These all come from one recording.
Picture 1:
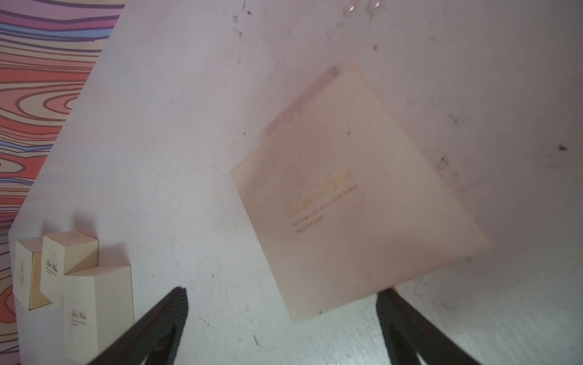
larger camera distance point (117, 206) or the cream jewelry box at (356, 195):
point (117, 206)
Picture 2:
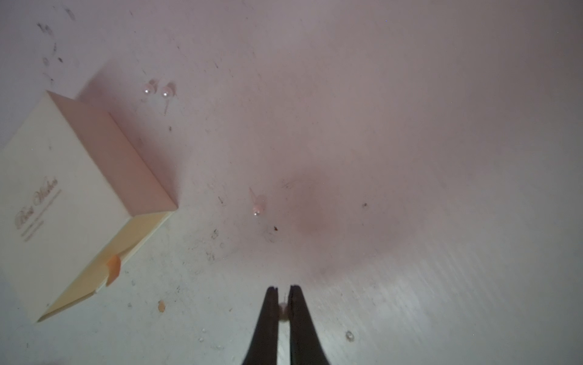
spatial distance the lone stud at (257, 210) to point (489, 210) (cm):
13.0
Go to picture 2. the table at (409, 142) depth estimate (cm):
11.7
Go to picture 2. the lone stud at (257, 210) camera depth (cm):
13.2
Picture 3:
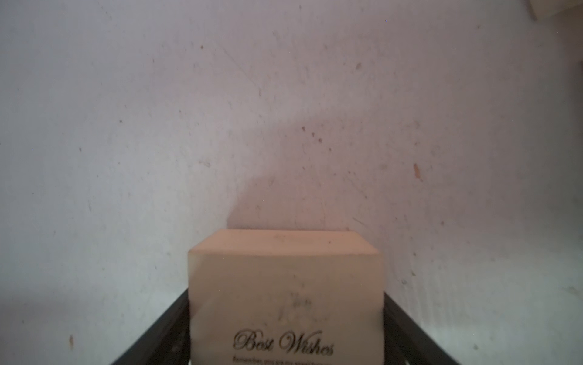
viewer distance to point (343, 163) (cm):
11.5
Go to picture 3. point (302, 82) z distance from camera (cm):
11.8
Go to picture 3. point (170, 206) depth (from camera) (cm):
12.8
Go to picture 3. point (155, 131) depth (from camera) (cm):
12.9
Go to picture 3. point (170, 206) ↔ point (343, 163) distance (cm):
10.8
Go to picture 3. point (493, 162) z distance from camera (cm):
10.5
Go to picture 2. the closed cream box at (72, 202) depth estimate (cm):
11.5
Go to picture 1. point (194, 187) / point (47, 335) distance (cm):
46.7
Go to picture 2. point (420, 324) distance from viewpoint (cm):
11.5
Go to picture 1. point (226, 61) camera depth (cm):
18.8
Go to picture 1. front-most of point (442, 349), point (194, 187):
point (442, 349)
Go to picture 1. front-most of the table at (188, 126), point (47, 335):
table at (188, 126)
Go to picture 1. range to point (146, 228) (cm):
23.8
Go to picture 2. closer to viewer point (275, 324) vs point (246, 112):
point (275, 324)
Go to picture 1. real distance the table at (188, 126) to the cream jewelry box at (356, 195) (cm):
18.1
